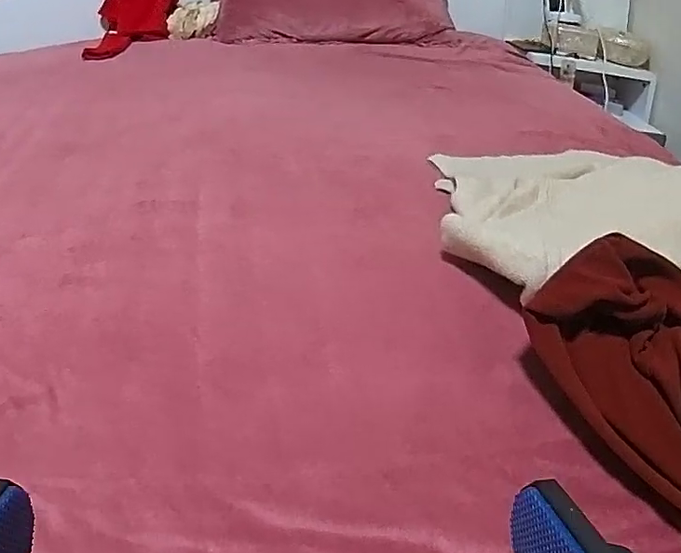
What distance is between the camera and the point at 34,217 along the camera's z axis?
1.900ft

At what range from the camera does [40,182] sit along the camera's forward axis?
0.656m

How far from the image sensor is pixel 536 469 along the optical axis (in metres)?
0.345

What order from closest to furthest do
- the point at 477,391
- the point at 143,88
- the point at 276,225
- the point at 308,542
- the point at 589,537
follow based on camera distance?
1. the point at 589,537
2. the point at 308,542
3. the point at 477,391
4. the point at 276,225
5. the point at 143,88

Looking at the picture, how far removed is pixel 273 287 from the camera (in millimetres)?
489

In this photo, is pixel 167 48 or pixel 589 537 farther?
pixel 167 48

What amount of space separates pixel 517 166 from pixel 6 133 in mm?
795

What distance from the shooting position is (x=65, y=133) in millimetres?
814

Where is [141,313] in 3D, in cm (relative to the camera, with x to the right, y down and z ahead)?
(-16.1, 2.9, 44.7)

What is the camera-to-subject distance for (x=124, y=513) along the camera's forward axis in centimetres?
29.5

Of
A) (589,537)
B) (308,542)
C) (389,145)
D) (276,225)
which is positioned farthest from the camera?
(389,145)

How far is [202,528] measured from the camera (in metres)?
0.293

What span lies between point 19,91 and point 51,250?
79.8cm

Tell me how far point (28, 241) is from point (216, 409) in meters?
0.316

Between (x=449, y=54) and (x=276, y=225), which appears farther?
(x=449, y=54)

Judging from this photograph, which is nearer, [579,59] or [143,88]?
[143,88]

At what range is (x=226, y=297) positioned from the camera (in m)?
0.473

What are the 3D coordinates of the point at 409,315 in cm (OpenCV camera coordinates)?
(5.6, 3.1, 46.8)

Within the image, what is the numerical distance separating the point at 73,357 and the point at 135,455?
0.364ft

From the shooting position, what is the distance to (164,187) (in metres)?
0.645

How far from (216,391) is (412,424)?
13.5 centimetres

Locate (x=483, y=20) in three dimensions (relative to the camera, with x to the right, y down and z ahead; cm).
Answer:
(51.4, -89.8, 184.2)

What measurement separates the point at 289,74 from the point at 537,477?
3.266ft
